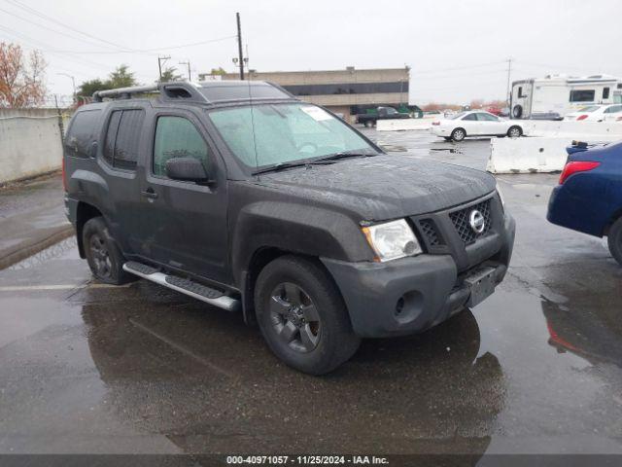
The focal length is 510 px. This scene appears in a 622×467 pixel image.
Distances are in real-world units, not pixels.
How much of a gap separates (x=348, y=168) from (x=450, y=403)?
181 centimetres

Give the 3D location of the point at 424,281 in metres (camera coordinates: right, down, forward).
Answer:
(0.68, 0.29, 3.06)

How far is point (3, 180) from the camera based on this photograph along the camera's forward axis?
13.9 metres

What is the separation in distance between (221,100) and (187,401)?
2388 millimetres

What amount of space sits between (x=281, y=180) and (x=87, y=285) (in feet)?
10.9

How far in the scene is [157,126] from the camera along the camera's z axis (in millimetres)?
4438

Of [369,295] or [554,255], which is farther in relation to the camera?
[554,255]

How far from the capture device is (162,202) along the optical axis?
4246 mm

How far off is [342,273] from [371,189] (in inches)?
24.1

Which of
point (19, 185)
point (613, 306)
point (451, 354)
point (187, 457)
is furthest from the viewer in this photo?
point (19, 185)

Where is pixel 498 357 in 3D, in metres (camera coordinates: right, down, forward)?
(1.37, 0.91, 3.71)

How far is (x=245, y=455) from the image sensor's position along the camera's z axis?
2791 mm

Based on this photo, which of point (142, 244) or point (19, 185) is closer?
point (142, 244)

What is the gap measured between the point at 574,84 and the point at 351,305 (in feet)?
121

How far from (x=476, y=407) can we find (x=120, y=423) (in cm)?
220

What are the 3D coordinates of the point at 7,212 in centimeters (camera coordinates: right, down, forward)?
(-615, -42, 1027)

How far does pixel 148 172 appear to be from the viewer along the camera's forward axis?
14.5 feet

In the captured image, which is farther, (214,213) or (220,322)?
(220,322)

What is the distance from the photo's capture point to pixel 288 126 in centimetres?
433

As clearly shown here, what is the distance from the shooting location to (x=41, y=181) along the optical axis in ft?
49.0

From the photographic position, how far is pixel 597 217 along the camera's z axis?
548cm

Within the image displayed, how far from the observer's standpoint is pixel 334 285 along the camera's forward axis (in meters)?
3.25

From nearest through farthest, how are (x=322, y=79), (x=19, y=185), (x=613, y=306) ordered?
(x=613, y=306) < (x=19, y=185) < (x=322, y=79)
